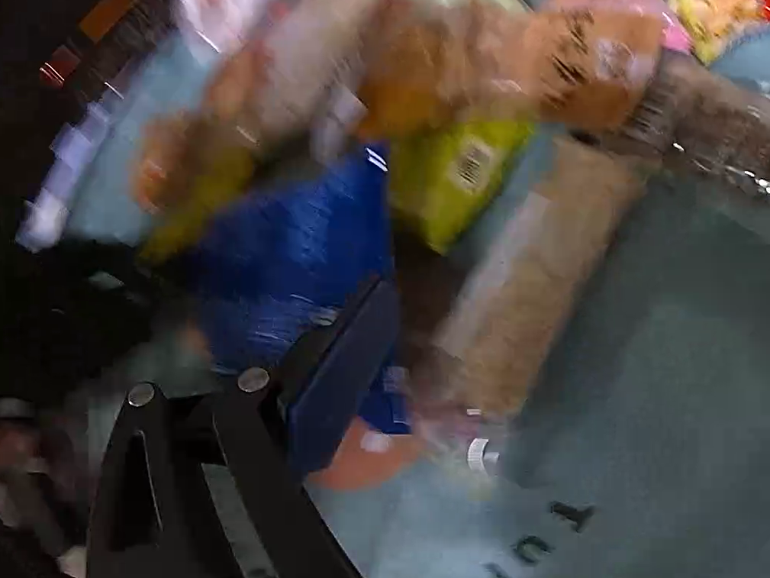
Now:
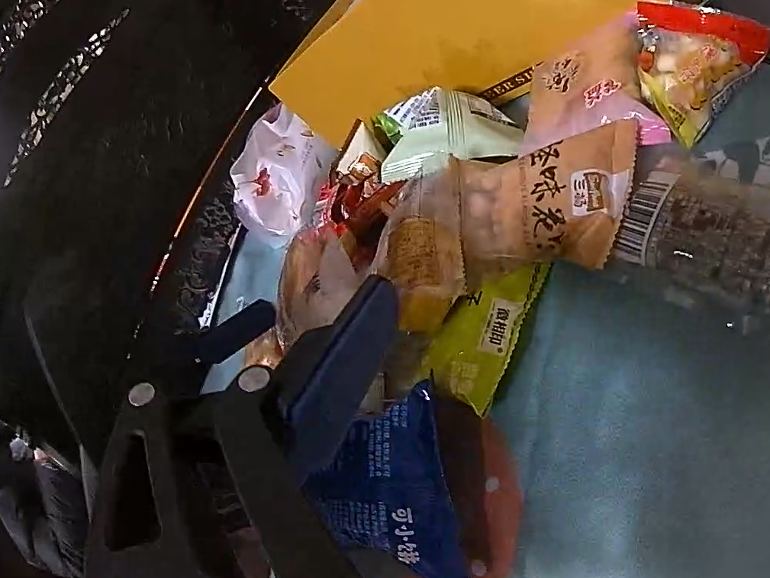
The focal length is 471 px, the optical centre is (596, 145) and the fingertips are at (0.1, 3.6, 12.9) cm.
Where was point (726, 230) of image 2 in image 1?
[747, 123]
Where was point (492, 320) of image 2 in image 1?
[467, 158]
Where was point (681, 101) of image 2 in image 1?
[708, 23]
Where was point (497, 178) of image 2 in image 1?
[517, 23]
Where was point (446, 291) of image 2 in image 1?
[446, 95]
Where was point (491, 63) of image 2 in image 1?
out of view
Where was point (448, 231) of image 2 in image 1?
[458, 50]
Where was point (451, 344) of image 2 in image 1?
[418, 166]
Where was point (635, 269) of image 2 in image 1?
[636, 147]
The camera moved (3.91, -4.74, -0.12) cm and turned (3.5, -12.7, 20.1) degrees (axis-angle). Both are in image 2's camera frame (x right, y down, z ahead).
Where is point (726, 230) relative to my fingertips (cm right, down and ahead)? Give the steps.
Same point in image 1: (747, 123)
Lens distortion: small
Without the rotation = (747, 123) rotated by (-3.5, 12.7, -20.1) degrees = (856, 76)
Shift in y = 76 - 230 = -154 px
Pixels from centre = 76 - 145 = -69 px
Depth = (focal length × move down - pixels from centre × move ahead) / shift = (471 × (-4.74) - (-69) × (-0.12)) / (-154) = (-2232.54 - 8.28) / (-154) = -2240.82 / (-154) = 14.6 cm
Right of the camera = (x - centre x) × depth / focal length = (726 - 596) × 14.6 / 471 = 4.0 cm
Down from the camera = (y - centre y) × depth / focal length = (230 - 145) × 14.6 / 471 = 2.6 cm
Offset = (right, down, depth) - fingertips = (4.0, 2.6, 14.6) - (0.1, 3.6, 12.9) = (3.9, -1.0, 1.7) cm
Would the fingertips close on that exact spot? no
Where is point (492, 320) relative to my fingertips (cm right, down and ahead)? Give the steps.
Same point in image 1: (467, 158)
Lens distortion: too large to triangulate
Depth ≈ 18.7 cm
Right of the camera ≈ -4.4 cm
Down from the camera ≈ 7.4 cm
Offset = (right, down, depth) - fingertips = (-4.4, 7.4, 18.7) - (0.1, 3.6, 12.9) = (-4.5, 3.8, 5.8) cm
Would the fingertips close on that exact spot? no
